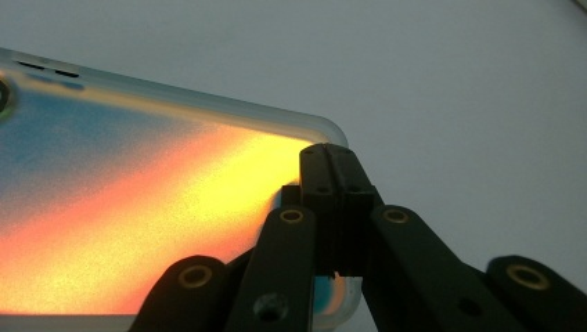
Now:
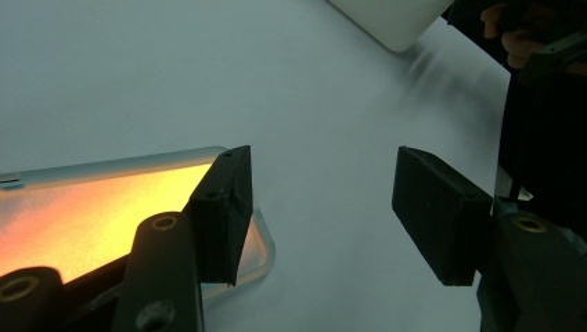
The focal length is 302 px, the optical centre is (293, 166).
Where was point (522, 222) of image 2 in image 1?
on the gripper
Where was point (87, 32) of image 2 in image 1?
out of view
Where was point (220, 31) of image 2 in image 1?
out of view
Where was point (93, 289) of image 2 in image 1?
on the gripper
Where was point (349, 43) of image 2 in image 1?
[565, 20]
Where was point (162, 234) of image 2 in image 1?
on the gripper
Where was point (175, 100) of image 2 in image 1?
[424, 60]
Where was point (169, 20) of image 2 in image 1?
out of view
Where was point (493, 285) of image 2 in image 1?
on the gripper
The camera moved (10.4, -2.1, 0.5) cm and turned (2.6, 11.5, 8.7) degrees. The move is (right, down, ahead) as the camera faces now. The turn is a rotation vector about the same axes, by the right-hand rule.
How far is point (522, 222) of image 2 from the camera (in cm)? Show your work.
In image 1: it moves with the camera, so can't triangulate
Estimated depth ≈ 7.0 cm
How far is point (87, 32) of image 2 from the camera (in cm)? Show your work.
In image 1: out of view, so can't triangulate
Estimated depth ≈ 18.6 cm
